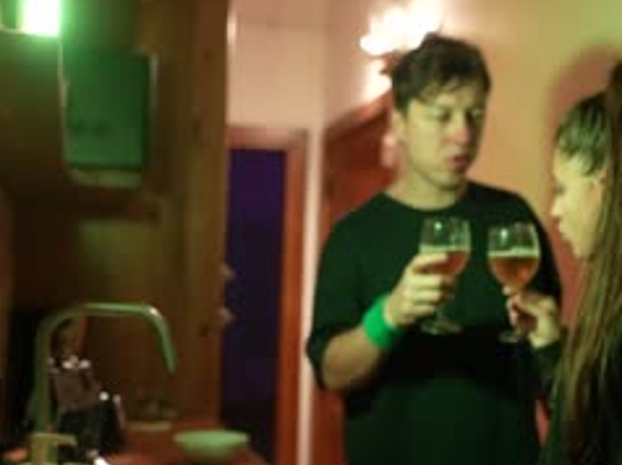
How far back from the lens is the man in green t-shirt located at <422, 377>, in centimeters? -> about 206.3 centimeters
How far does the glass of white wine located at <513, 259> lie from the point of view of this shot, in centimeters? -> about 196.6 centimeters
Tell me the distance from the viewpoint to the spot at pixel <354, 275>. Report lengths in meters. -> about 2.118 meters
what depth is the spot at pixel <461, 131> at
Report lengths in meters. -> about 2.094 meters
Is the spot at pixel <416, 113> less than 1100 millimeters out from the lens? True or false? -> false
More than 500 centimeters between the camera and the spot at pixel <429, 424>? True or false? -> false
